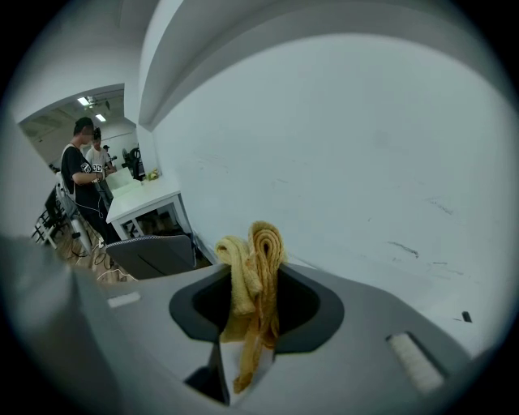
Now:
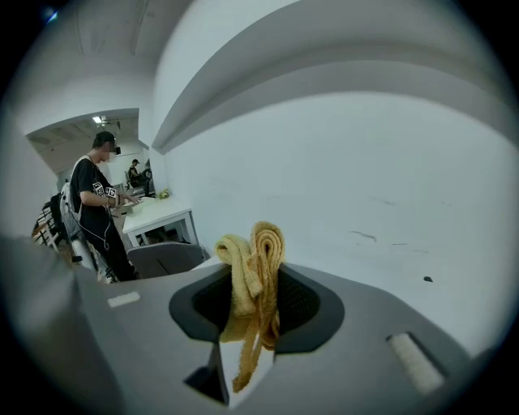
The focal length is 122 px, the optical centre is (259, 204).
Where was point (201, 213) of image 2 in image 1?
[192, 196]
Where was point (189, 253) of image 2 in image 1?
[173, 248]
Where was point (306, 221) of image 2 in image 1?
[327, 221]
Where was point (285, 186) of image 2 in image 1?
[301, 165]
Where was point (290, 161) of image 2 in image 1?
[312, 126]
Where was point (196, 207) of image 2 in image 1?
[186, 189]
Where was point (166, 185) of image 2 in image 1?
[156, 165]
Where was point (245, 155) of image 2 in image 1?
[239, 118]
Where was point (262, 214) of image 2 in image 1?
[262, 204]
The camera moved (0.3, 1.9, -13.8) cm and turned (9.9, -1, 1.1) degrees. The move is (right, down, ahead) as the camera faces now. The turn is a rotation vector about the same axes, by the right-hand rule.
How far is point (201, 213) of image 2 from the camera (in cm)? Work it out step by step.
In image 1: (192, 196)
Lens distortion: too large to triangulate
Estimated depth ≈ 89.2 cm
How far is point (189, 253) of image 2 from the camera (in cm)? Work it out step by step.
In image 1: (173, 248)
Lens distortion: too large to triangulate
Estimated depth ≈ 60.3 cm
